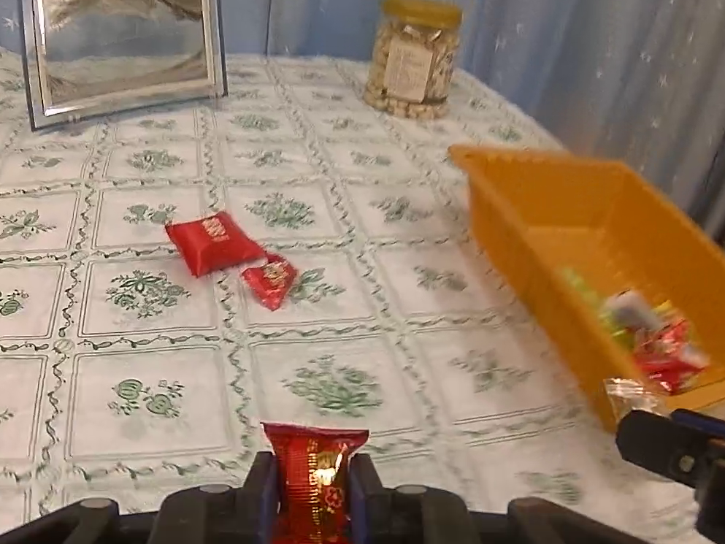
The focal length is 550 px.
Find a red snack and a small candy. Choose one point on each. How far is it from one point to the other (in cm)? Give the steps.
Red snack: at (210, 244), depth ≈ 34.4 cm
Small candy: at (271, 280), depth ≈ 34.1 cm
Difference in the image plane ≈ 4.6 cm
Depth difference = 34.4 - 34.1 = 0.3 cm
Distance = sqrt(difference in the image plane^2 + depth difference^2) = sqrt(4.6^2 + 0.3^2) = 4.6 cm
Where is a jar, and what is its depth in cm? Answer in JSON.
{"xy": [417, 40], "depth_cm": 54.2}
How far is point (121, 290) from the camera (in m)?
0.34
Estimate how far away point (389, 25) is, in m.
0.55
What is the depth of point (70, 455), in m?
0.25
